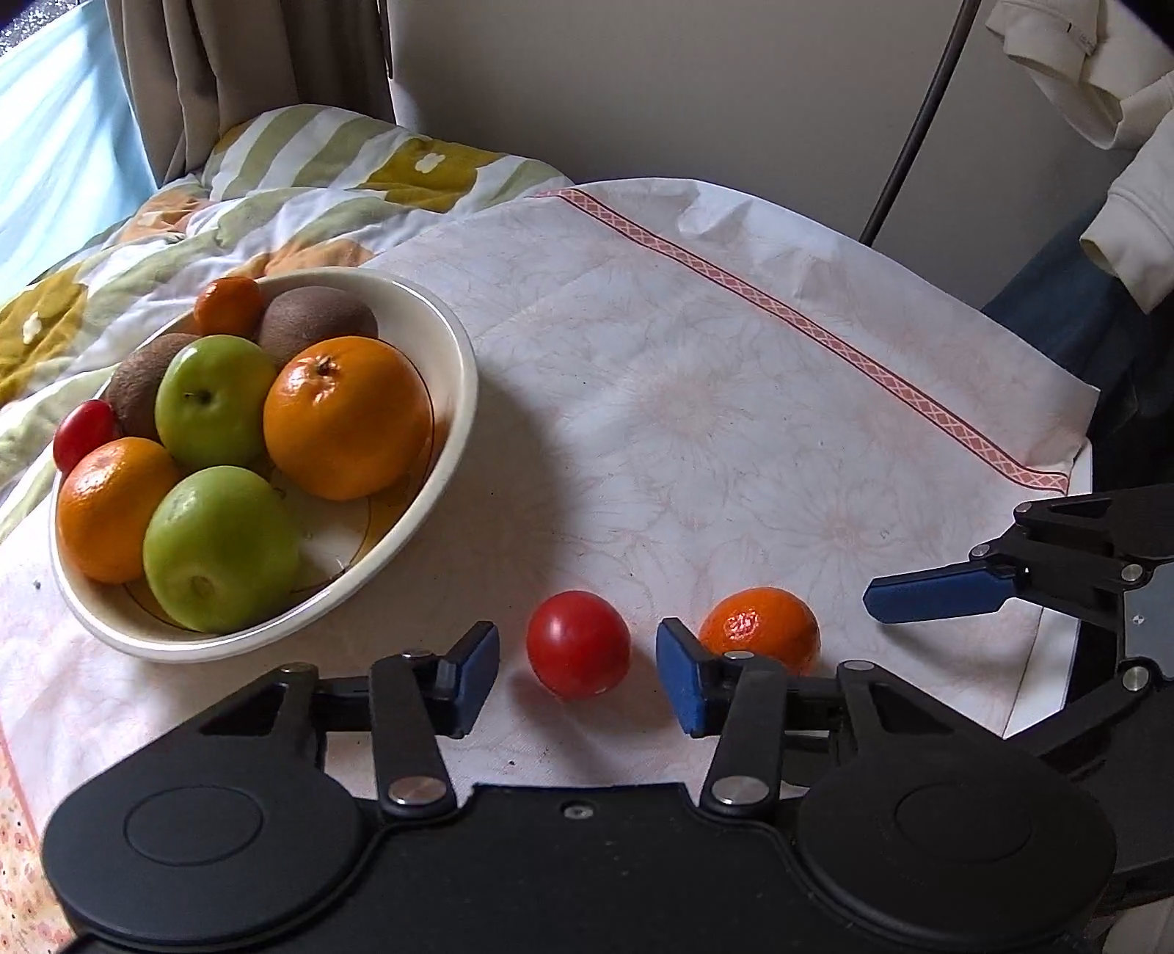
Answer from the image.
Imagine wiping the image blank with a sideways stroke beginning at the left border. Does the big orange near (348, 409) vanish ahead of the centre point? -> Yes.
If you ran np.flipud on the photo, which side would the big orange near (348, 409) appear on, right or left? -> Left.
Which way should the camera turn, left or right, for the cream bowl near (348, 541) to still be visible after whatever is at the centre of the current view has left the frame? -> Left.
